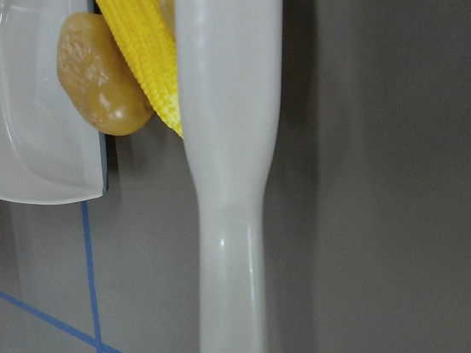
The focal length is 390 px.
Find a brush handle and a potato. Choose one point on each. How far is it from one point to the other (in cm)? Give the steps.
Brush handle: at (227, 170), depth ≈ 14.1 cm
Potato: at (99, 76), depth ≈ 25.2 cm
Gap in the image plane ≈ 10.2 cm
Depth gap = 25.2 - 14.1 = 11.1 cm
Total distance = √(gap in the image plane² + depth gap²) = √(10.2² + 11.1²) = 15.1 cm
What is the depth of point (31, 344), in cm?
51.0
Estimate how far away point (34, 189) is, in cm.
36.3
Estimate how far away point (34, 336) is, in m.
0.499
